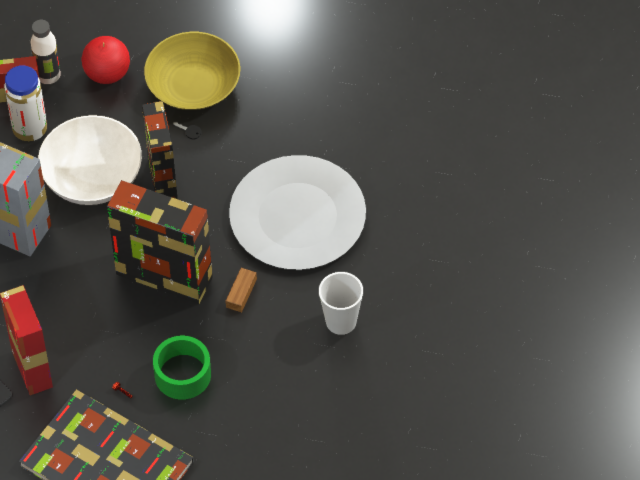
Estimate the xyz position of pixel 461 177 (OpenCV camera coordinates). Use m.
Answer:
(0.243, -0.107, 4.613)

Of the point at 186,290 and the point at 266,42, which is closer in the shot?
the point at 186,290

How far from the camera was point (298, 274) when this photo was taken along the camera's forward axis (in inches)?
177.55

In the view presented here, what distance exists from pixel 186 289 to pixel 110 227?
17.2 centimetres

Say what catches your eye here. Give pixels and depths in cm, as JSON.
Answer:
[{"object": "block", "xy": [241, 289], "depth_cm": 446.8}, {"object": "bottle", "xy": [45, 52], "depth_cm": 465.1}]

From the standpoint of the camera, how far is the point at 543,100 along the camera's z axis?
469.9 cm

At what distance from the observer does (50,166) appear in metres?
4.602

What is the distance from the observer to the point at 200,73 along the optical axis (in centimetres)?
473.3

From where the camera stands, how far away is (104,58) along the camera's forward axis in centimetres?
466.7

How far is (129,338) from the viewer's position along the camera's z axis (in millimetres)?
4445

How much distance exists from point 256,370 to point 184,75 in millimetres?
612

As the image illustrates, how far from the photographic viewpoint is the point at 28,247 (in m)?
4.509

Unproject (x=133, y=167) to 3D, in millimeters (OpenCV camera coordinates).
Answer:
(-319, -124, 4598)

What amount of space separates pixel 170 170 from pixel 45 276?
0.275m

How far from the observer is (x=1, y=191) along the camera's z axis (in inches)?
173.03

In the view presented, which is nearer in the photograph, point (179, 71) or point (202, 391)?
point (202, 391)

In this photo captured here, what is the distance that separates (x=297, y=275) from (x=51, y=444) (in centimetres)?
51.3
